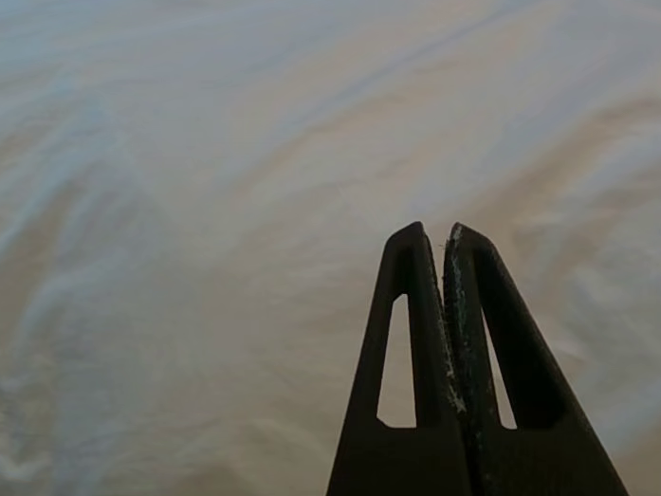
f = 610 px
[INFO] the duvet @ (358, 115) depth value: 35.5 cm
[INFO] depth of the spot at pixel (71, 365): 35.7 cm
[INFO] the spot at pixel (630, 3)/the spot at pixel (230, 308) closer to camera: The spot at pixel (230, 308)
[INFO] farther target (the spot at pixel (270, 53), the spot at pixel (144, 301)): The spot at pixel (270, 53)
